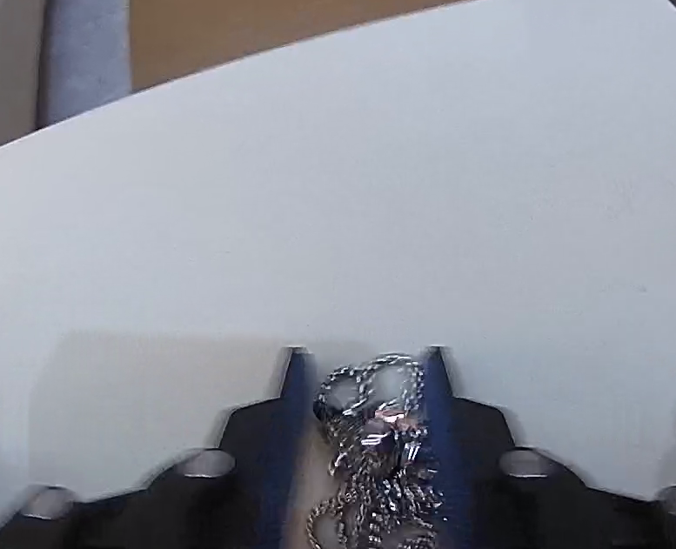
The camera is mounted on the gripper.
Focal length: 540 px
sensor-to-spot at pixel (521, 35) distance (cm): 17.7
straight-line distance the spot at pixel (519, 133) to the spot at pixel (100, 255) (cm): 13.5
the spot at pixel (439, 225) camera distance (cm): 14.8
